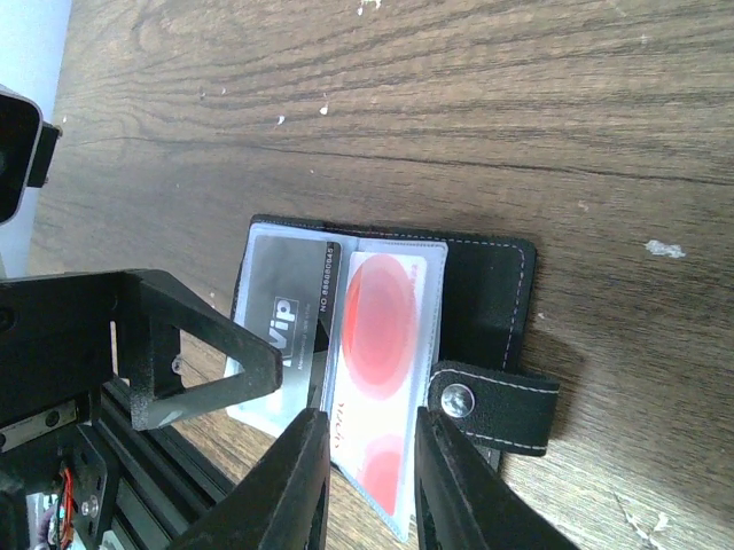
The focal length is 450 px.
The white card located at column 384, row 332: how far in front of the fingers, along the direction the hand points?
About 6.1 centimetres along the axis.
